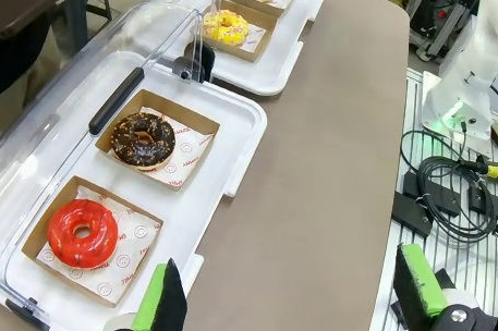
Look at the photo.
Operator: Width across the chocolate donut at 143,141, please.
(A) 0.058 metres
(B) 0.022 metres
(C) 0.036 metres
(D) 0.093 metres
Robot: D
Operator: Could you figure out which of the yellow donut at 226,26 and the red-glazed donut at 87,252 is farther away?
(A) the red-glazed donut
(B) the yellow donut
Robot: B
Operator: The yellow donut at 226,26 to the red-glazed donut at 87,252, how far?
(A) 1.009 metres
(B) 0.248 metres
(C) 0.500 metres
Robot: C
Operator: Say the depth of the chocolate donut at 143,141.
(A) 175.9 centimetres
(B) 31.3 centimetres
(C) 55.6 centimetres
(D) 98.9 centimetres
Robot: C
